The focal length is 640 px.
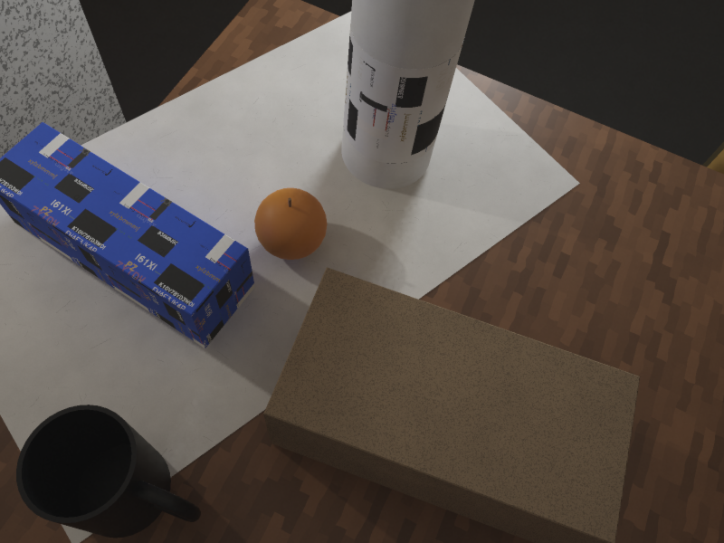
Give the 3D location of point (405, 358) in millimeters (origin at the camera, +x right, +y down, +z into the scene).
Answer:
(30, 59, 433)

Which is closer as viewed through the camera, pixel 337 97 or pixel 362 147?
pixel 362 147

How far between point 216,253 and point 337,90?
0.260 metres

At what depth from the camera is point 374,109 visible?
51.5 cm

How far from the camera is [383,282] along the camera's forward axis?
561mm

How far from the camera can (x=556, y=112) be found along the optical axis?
2.185 feet

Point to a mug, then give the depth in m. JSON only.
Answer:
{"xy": [93, 471], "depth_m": 0.469}

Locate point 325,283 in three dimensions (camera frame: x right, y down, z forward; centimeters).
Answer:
(-2.6, 0.9, 45.4)

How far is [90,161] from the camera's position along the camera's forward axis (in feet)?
1.678

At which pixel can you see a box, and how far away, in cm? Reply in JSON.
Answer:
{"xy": [457, 413], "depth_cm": 41.9}

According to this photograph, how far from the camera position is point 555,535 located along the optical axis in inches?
16.69

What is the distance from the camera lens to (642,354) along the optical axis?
1.800ft

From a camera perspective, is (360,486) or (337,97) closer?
(360,486)

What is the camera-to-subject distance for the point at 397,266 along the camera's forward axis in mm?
569

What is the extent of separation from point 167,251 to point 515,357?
0.266 m

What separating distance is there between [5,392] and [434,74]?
41.0 cm

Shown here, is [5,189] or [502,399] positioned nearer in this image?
[502,399]

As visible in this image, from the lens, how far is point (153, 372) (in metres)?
0.509

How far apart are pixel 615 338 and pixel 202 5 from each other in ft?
4.879
